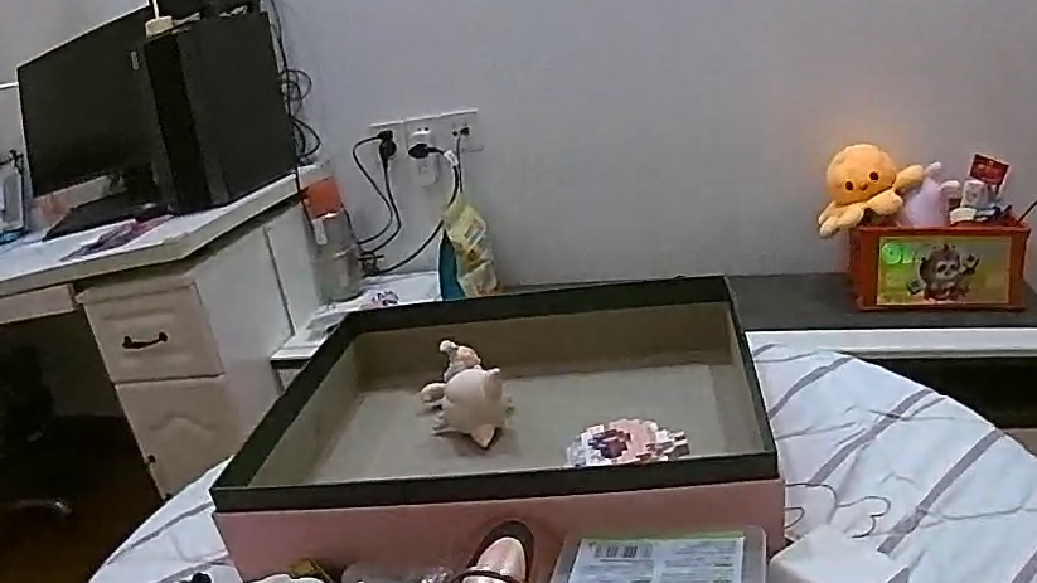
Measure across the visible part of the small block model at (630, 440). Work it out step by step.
True size ≈ 6.1 cm
Opposite edges: (573, 444), (687, 438)
Size in pixels = √((687 − 573)² + (444 − 438)²) = 114 px
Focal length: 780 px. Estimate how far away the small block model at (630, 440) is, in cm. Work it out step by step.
Distance from the camera = focal length × true size ÷ size in pixels = 780 × 6.1 ÷ 114 = 41.7 cm
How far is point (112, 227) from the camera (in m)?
1.405
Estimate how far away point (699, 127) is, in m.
1.453
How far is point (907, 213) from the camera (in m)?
1.280
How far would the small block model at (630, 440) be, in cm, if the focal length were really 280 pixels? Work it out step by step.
Distance from the camera = focal length × true size ÷ size in pixels = 280 × 6.1 ÷ 114 = 15.0 cm
